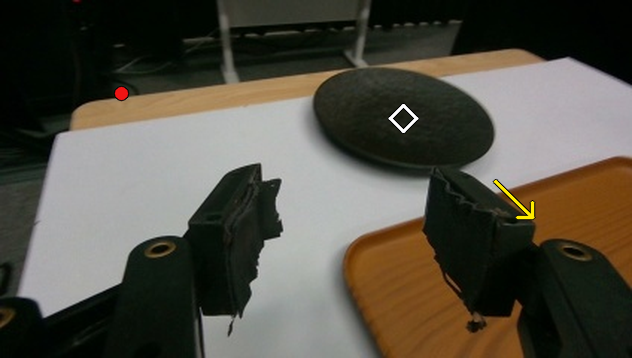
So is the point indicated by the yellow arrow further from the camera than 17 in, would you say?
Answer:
no
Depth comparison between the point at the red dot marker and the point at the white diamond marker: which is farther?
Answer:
the point at the red dot marker
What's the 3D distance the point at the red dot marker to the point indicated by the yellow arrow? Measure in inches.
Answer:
67.8 in
